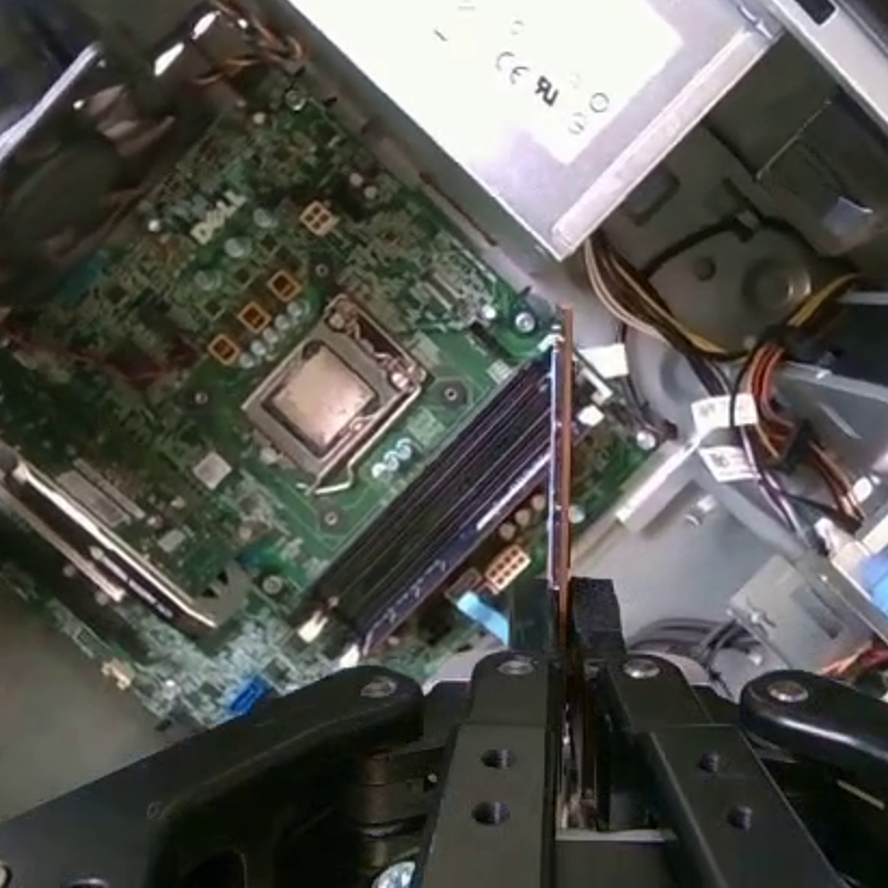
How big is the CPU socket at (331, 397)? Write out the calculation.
Physical span ≈ 6.8 cm
Edges: (281, 454), (387, 335)
Apparent span = √((387 − 281)² + (454 − 335)²) = 159 px
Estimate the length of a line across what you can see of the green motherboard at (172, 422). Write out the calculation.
Physical span ≈ 24.3 cm
Edges: (19, 591), (396, 177)
Apparent span = √((396 − 19)² + (591 − 177)²) = 560 px
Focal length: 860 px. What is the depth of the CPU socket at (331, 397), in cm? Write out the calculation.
Distance from the camera = focal length × physical span / apparent span = 860 × 6.8 / 159 = 36.8 cm
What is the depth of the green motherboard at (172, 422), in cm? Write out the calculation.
Distance from the camera = focal length × physical span / apparent span = 860 × 24.3 / 560 = 37.3 cm
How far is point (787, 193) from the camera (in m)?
0.220
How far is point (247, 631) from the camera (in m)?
0.374
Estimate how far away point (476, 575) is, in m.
0.366
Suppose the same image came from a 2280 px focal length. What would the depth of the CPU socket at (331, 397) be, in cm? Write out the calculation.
Distance from the camera = focal length × physical span / apparent span = 2280 × 6.8 / 159 = 97.5 cm
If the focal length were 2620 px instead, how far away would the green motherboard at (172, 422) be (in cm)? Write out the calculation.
Distance from the camera = focal length × physical span / apparent span = 2620 × 24.3 / 560 = 113.7 cm
